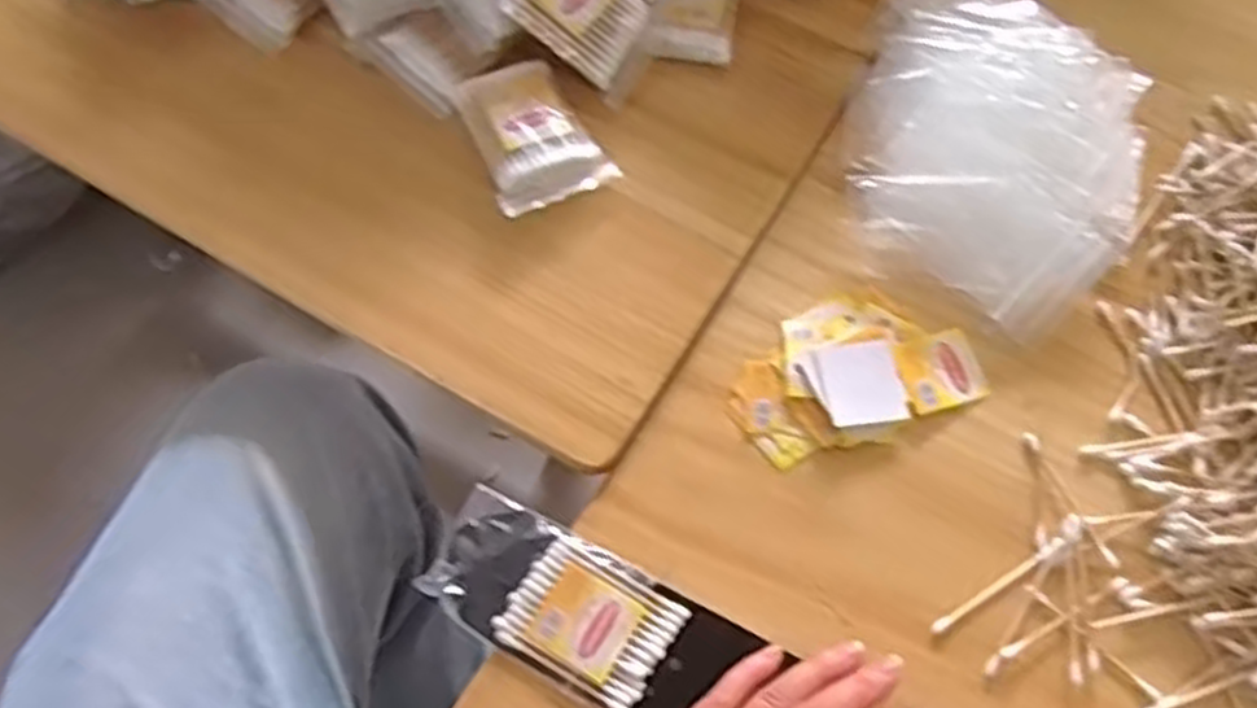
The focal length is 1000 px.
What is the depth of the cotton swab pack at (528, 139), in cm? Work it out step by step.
Edges: (506, 66), (562, 201)
Physical size ≈ 7.9 cm
Size in the image = sqrt((562 - 506)^2 + (201 - 66)^2) = 146 px
Distance = focal length * physical size / size in the image = 1000 * 7.9 / 146 = 54.1 cm
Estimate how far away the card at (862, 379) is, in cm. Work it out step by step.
Edges: (853, 342), (868, 426)
Physical size ≈ 4.2 cm
Size in the image = sqrt((868 - 853)^2 + (426 - 342)^2) = 85 px
Distance = focal length * physical size / size in the image = 1000 * 4.2 / 85 = 49.4 cm
